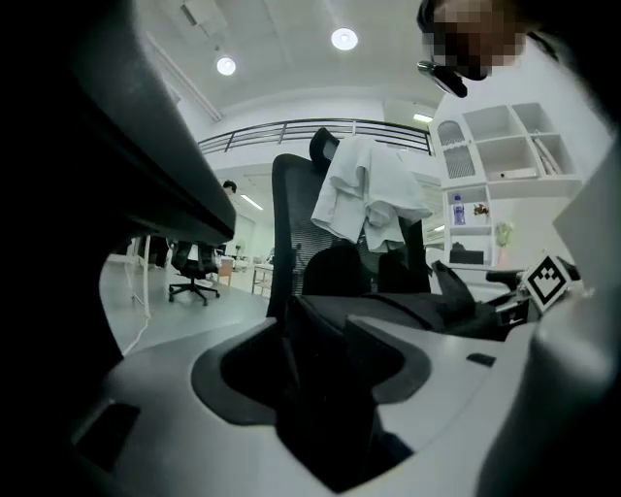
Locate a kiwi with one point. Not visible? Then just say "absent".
absent
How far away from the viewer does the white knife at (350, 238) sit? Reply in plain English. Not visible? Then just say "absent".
absent
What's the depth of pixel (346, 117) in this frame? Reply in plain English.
Pixel (346, 117) lies at roughly 8.2 ft from the camera.
